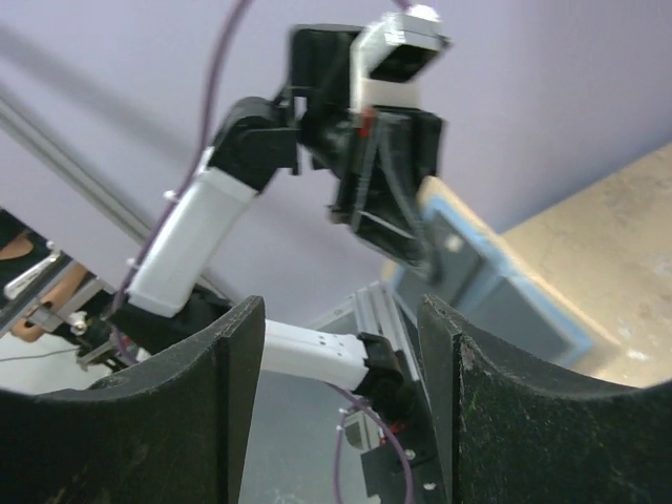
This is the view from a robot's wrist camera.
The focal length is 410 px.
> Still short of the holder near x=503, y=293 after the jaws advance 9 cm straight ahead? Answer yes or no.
No
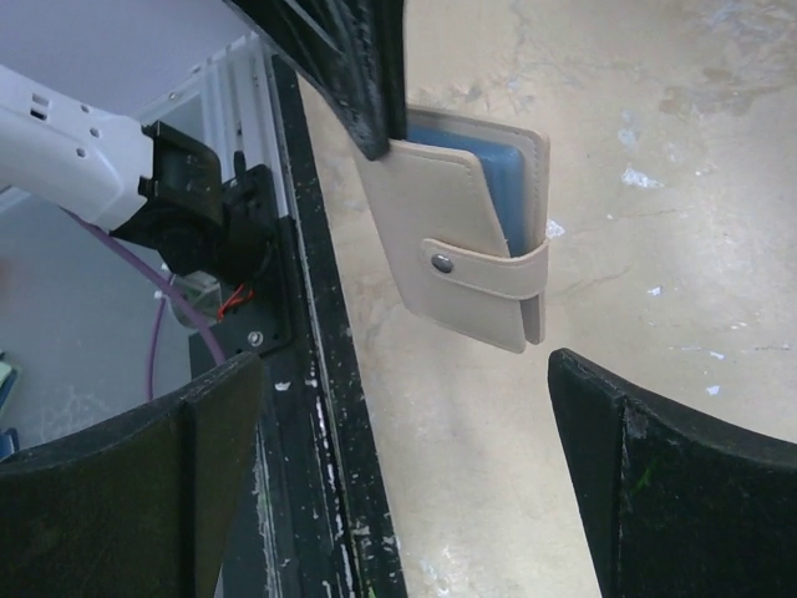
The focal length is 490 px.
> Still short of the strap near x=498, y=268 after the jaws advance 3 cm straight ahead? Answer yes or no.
Yes
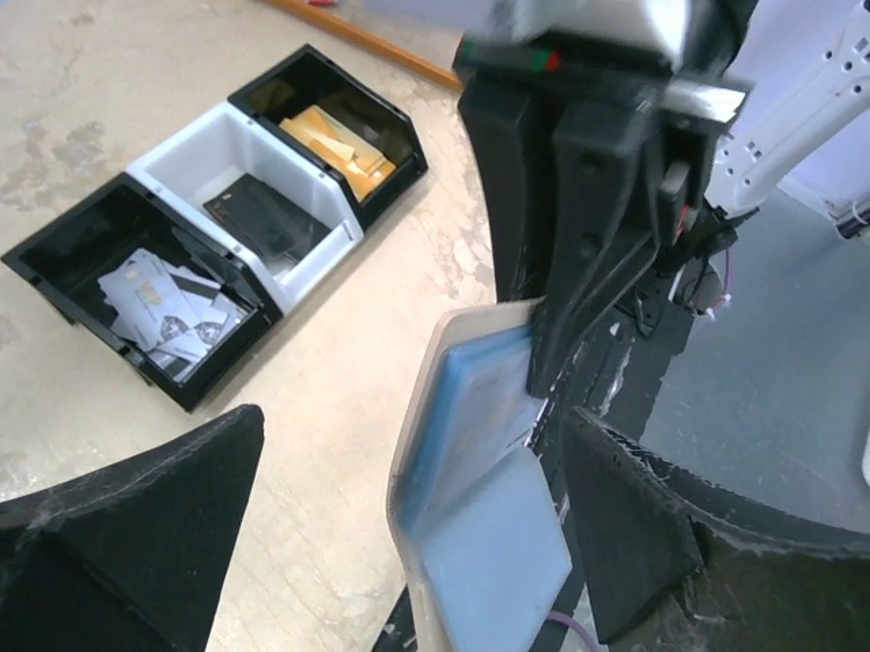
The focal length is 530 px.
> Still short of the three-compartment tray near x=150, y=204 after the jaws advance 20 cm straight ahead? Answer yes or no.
Yes
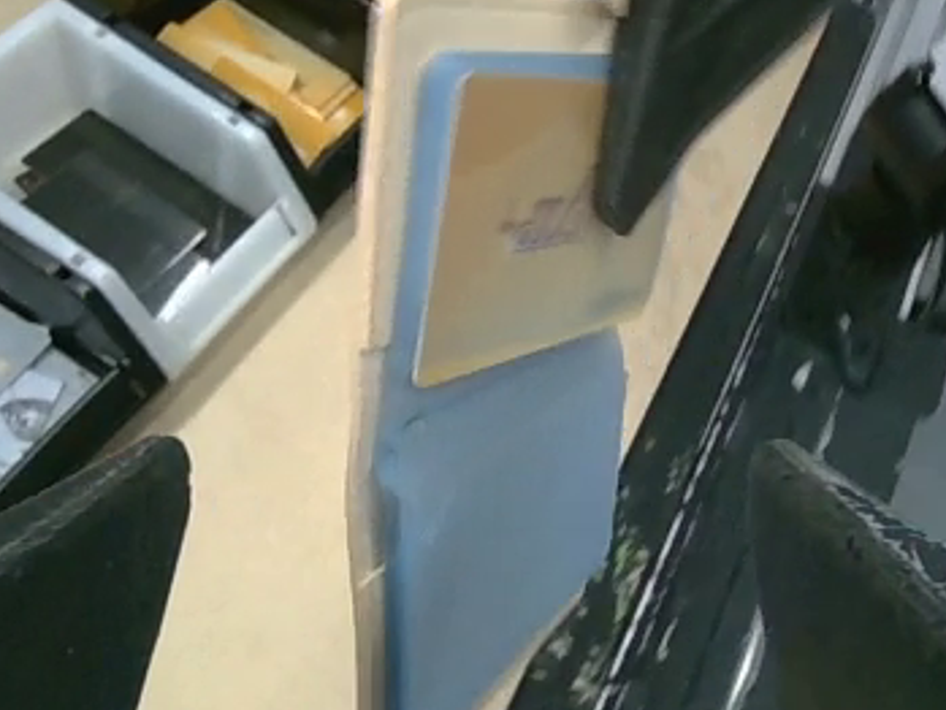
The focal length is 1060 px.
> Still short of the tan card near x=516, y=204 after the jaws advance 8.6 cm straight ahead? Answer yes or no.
No
